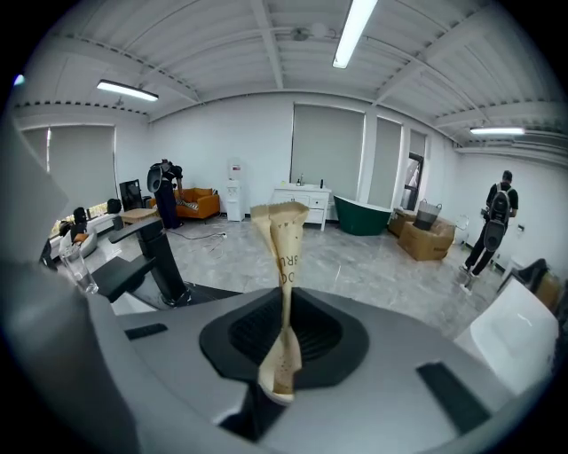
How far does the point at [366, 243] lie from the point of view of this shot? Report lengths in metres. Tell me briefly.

Seen from the camera, the point at [366, 243] lies at a depth of 2.108m.

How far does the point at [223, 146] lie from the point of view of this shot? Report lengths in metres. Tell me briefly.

Seen from the camera, the point at [223, 146] lies at a depth of 2.519m.

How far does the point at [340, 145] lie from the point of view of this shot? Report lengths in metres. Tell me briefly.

Seen from the camera, the point at [340, 145] lies at a depth of 2.462m.

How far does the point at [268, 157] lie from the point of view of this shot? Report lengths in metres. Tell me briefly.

Seen from the camera, the point at [268, 157] lies at a depth of 2.579m.

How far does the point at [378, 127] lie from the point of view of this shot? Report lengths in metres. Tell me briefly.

Seen from the camera, the point at [378, 127] lies at a depth of 2.188m.

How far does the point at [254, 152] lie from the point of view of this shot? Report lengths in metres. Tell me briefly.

Seen from the camera, the point at [254, 152] lies at a depth of 2.556m.

